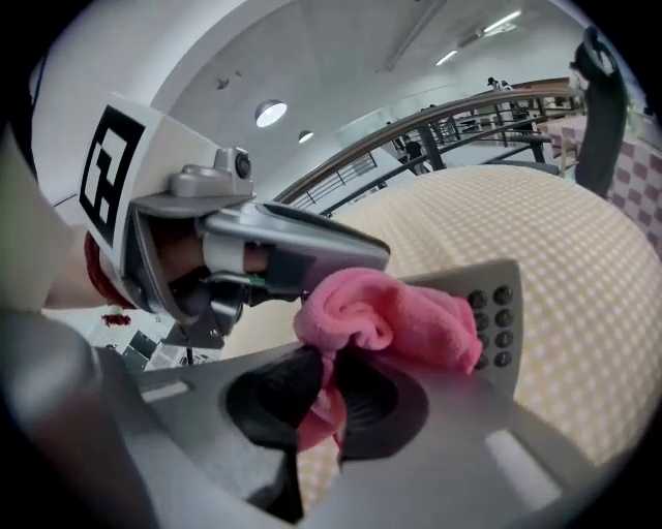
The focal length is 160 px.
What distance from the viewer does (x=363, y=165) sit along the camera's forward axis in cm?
591.2

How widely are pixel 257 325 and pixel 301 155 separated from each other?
21.888 ft

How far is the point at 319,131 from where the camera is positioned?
4.638m

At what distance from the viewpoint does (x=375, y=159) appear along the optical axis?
534.7 centimetres

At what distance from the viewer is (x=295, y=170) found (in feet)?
18.746

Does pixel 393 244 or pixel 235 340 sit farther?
pixel 235 340

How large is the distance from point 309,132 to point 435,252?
590.8 cm

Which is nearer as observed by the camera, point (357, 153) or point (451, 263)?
point (451, 263)

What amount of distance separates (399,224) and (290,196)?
0.714 m

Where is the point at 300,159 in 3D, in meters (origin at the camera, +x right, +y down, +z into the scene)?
(-1.264, -4.195, 5.384)

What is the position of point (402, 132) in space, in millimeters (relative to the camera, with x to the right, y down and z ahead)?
(362, -689, 620)

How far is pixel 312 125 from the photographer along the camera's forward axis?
14.019ft

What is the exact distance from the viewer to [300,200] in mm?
6336

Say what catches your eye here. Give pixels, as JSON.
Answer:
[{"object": "pink cloth", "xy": [389, 322]}, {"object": "grey keypad", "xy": [495, 283]}, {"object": "buttons", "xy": [504, 338]}]

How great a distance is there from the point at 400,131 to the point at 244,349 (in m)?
1.113

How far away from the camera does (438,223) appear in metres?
0.277

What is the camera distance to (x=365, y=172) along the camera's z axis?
6088 mm

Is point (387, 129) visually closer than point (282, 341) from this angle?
No
